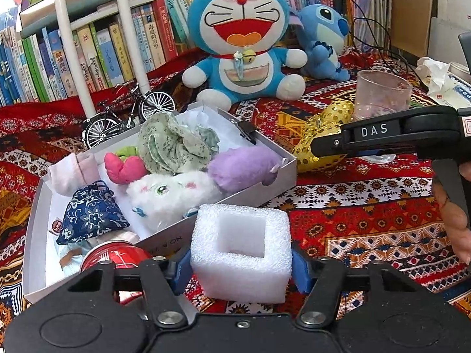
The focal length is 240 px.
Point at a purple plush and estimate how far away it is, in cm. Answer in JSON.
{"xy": [244, 168], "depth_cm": 21.7}
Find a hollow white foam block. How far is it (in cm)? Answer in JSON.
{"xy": [241, 243], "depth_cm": 13.6}
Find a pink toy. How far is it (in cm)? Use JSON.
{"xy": [124, 171], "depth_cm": 25.2}
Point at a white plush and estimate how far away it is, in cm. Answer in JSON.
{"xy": [169, 191], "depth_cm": 20.2}
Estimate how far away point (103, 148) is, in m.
0.329
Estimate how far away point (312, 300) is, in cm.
7.0
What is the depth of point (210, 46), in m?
0.350
